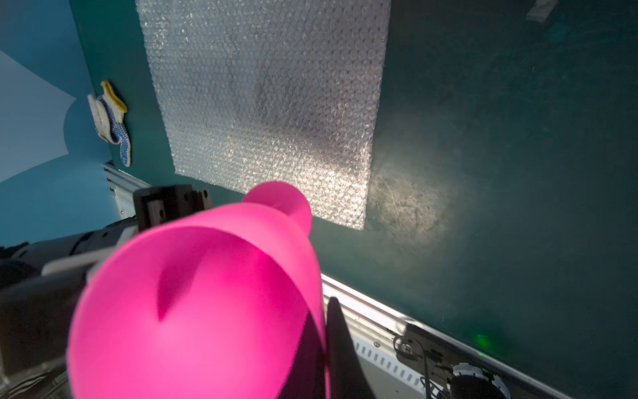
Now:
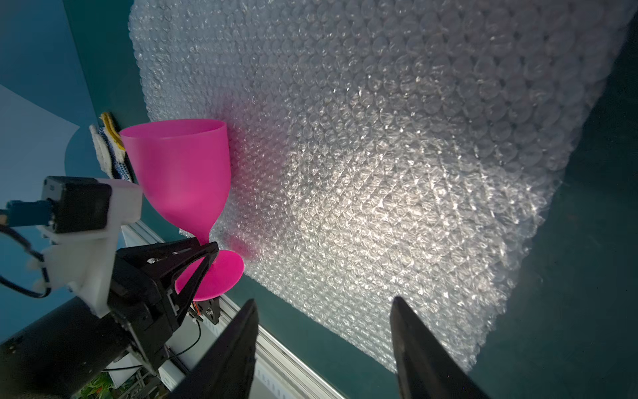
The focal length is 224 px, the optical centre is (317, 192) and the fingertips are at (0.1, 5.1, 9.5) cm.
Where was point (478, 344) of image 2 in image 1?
[362, 196]
